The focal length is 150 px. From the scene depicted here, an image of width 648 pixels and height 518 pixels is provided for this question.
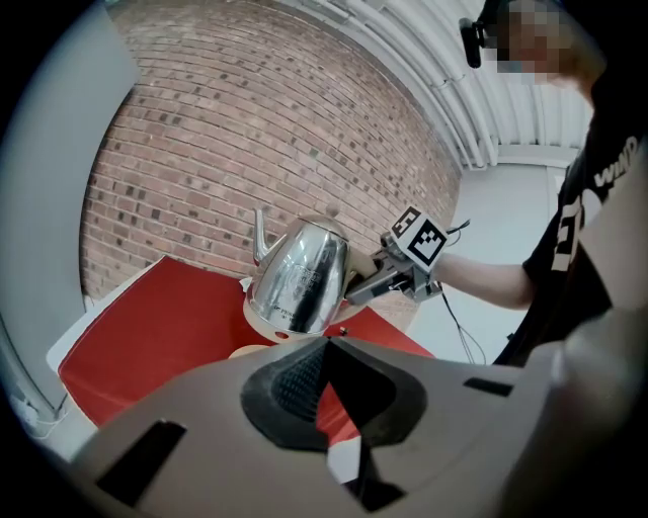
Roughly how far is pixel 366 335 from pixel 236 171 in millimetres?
918

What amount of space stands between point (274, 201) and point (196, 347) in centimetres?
62.1

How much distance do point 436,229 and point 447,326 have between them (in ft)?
5.658

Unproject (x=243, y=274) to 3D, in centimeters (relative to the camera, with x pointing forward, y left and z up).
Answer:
(68.6, 39.3, -7.7)

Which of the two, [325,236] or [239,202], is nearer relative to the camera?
[325,236]

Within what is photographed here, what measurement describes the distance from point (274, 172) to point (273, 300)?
639mm

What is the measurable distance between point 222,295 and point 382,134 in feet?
4.126

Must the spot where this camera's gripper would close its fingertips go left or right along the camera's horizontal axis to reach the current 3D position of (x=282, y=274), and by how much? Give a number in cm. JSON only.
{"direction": "left", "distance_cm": 6.6}

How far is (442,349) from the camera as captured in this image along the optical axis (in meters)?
1.212

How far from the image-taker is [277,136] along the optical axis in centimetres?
57.8

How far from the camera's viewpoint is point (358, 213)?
34.76 inches

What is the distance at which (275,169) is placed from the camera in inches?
24.50

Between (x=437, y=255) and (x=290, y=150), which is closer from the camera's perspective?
(x=437, y=255)

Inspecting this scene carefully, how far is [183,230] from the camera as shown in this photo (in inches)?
20.36

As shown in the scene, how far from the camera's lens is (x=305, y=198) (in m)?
0.721

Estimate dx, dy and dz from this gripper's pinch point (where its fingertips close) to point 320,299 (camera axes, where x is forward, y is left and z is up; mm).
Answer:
(105, 14, -6)

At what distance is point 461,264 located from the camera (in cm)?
21.4

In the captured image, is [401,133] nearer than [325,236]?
No

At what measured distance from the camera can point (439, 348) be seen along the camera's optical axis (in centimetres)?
123.9

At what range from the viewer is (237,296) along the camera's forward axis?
0.522 metres

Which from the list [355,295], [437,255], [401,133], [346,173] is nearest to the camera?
[437,255]

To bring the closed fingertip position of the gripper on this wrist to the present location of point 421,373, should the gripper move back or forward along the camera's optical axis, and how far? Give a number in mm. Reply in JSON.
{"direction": "back", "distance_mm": 58}

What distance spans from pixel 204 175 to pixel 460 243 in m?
2.205

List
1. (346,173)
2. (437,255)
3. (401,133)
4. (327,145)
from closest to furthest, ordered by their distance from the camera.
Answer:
(437,255)
(327,145)
(346,173)
(401,133)

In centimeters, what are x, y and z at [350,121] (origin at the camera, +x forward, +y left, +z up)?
(69.9, -15.0, 79.1)

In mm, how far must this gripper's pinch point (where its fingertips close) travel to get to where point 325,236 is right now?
137

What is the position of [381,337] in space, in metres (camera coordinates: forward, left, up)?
(0.656, -0.268, -0.375)
